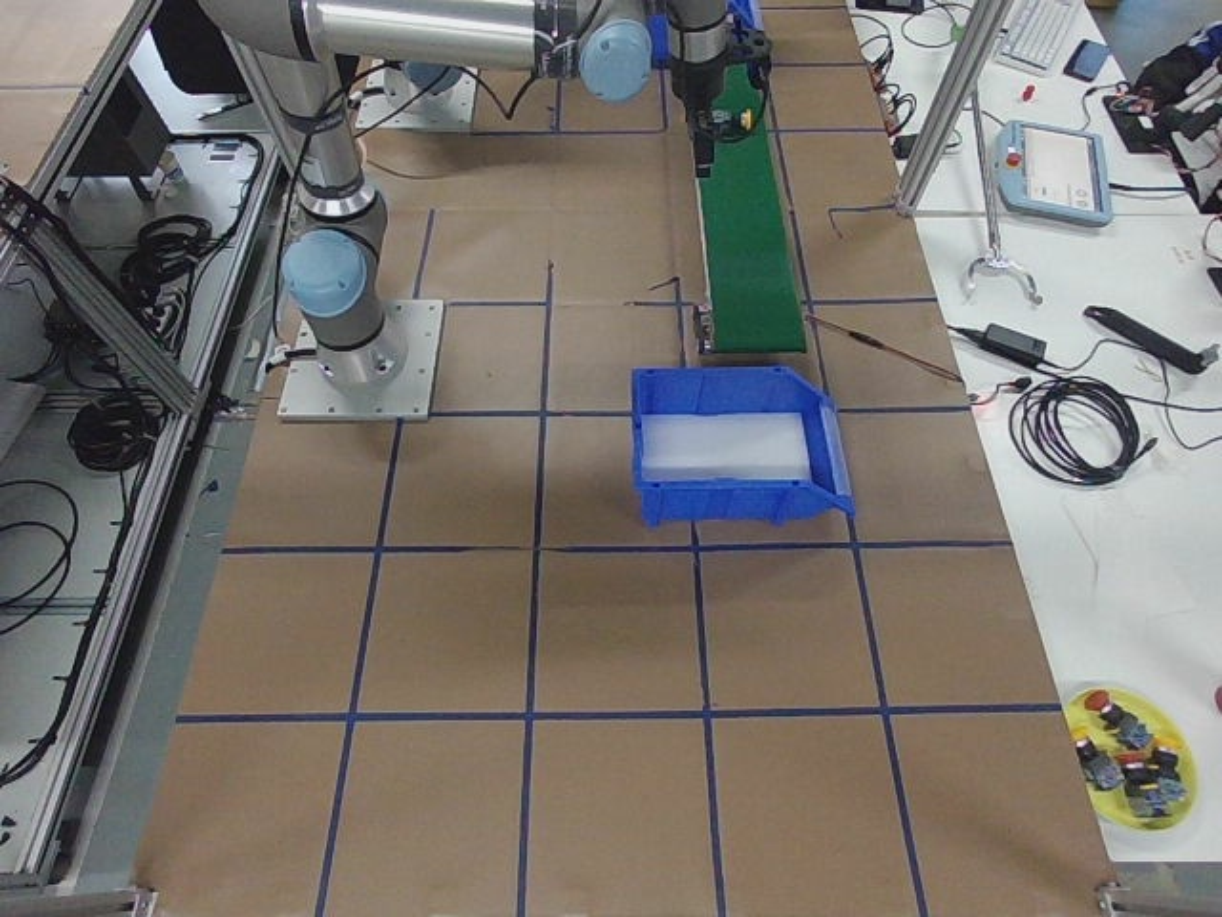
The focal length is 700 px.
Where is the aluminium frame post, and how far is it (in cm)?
(974, 42), 111.3 cm
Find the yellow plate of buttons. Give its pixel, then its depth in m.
(1131, 755), 0.949 m
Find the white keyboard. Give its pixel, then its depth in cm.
(1033, 39), 177.1 cm
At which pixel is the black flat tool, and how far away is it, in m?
(1121, 325), 1.343 m
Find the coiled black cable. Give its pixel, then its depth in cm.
(1110, 455), 121.3 cm
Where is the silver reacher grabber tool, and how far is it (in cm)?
(997, 260), 143.0 cm
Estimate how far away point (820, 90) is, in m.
1.607
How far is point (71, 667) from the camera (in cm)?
162.7
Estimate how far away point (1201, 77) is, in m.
1.832
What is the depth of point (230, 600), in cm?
102.6
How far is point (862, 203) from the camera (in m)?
1.413
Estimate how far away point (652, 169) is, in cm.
147.9
